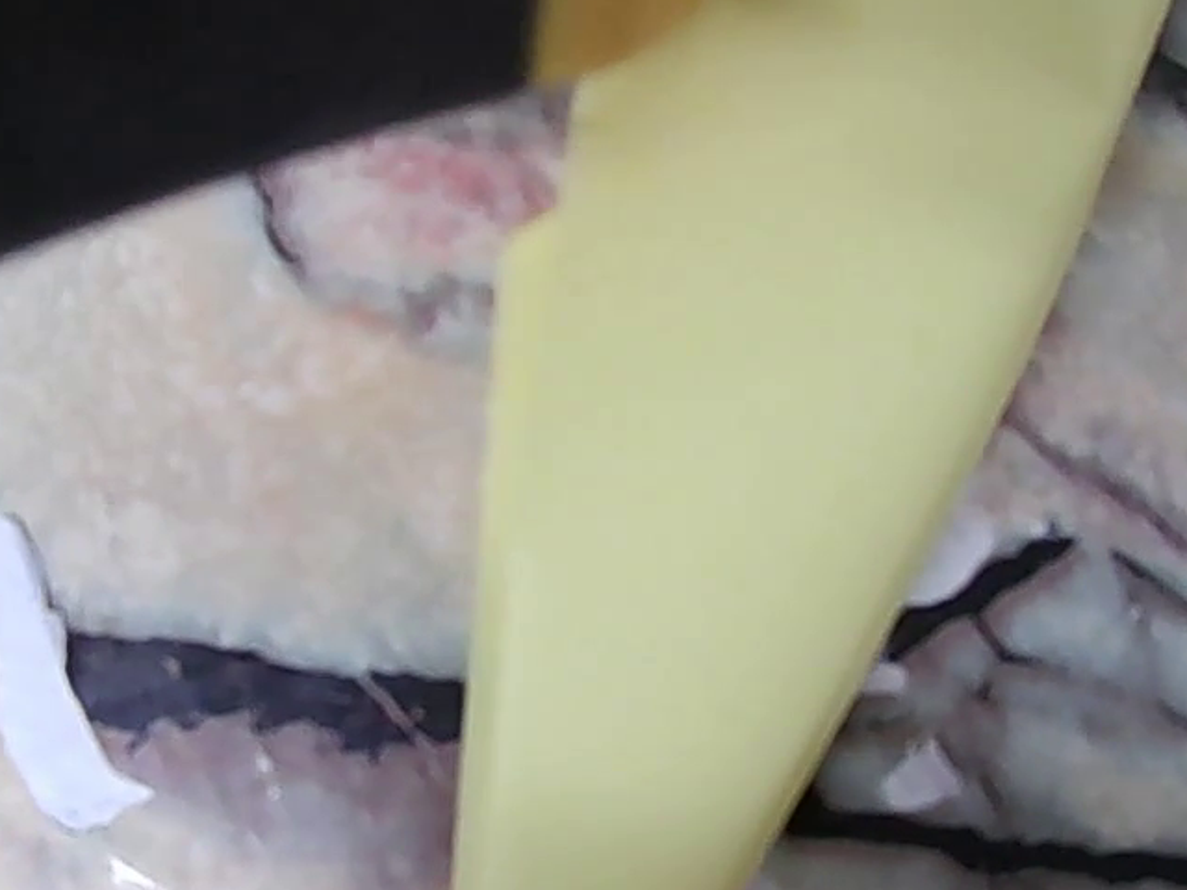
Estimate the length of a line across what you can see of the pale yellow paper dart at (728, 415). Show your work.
Real span ≈ 3.7 cm
Endpoints: (498, 340), (956, 490)
Span in pixels = √((956 − 498)² + (490 − 340)²) = 482 px
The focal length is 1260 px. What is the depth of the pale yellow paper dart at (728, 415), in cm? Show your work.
Depth = focal length × real span / span in pixels = 1260 × 3.7 / 482 = 9.7 cm
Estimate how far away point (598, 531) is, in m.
0.094
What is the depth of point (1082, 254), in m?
0.091
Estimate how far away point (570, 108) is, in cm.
9.9
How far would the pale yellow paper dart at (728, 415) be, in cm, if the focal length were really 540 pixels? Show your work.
Depth = focal length × real span / span in pixels = 540 × 3.7 / 482 = 4.1 cm
